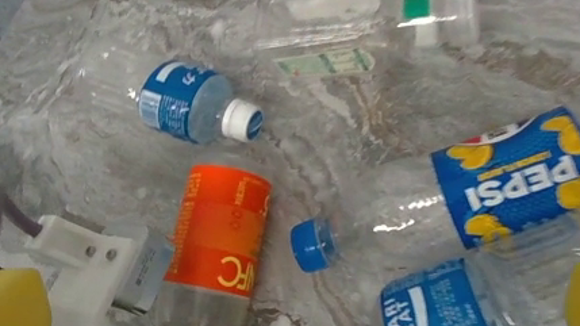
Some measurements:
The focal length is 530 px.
**Question:** For which would a laser rangefinder at the camera measure a shorter light flight time: the small blue-labelled bottle @ [185, 103] or the Pepsi bottle @ [517, 177]?
**Answer:** The Pepsi bottle.

**Question:** From the wrist camera's view, on which side of the gripper, left or right, could another object sit without sharing the Pepsi bottle @ [517, 177]'s side?
**Answer:** Left.

**Question:** Would shoving the Pepsi bottle @ [517, 177] leftward bring it closer to the middle of the picture?
**Answer:** Yes.

**Question:** Would a line sliding down from the top of the photo reach the Pepsi bottle @ [517, 177] before the small blue-labelled bottle @ [185, 103]?
**Answer:** No.

**Question:** If the Pepsi bottle @ [517, 177] gets picked up only if it is not closer to the camera than the small blue-labelled bottle @ [185, 103], does the Pepsi bottle @ [517, 177] get picked up?
**Answer:** No.

**Question:** Relative to the small blue-labelled bottle @ [185, 103], is a rightward gripper move in the camera view a move toward or away from it?
**Answer:** Away from.

